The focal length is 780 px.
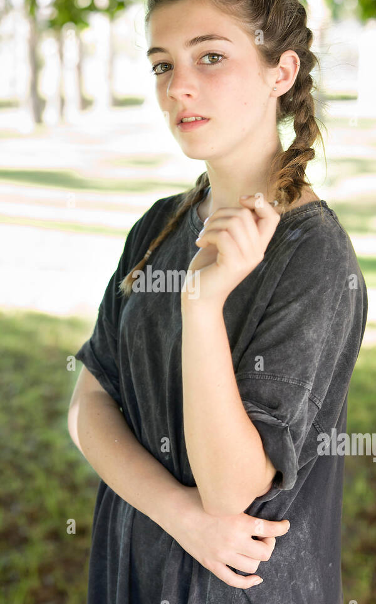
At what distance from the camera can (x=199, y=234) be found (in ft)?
5.85

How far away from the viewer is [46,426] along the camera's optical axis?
5.68m

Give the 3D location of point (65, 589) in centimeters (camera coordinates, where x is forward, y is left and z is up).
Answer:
(389, 62, -145)

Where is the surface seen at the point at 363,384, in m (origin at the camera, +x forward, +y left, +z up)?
(6.52, -1.46, -0.69)

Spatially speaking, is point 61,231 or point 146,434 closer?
point 146,434

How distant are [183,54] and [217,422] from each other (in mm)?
739

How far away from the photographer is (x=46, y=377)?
21.8 ft

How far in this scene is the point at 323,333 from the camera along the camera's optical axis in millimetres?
1457

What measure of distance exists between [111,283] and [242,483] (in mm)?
772

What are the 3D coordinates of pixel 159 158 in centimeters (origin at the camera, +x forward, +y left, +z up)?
(2137, 79, 394)

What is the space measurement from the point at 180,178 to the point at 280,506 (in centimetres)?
1665

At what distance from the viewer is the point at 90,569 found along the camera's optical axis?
2.00 m

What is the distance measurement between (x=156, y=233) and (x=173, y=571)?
2.66 feet

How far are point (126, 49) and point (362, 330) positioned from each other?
62.9m

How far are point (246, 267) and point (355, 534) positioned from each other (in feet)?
11.2

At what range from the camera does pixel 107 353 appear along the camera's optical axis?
1926 mm

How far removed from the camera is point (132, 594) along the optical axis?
183 centimetres

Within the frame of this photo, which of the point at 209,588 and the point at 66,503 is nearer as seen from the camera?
the point at 209,588

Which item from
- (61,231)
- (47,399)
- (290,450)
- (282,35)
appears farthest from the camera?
(61,231)

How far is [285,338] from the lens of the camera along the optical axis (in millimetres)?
1442

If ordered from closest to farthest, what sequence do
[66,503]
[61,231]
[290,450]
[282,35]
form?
[290,450]
[282,35]
[66,503]
[61,231]

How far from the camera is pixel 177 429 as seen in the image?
1.68 m

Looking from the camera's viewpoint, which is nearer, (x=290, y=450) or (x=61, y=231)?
(x=290, y=450)
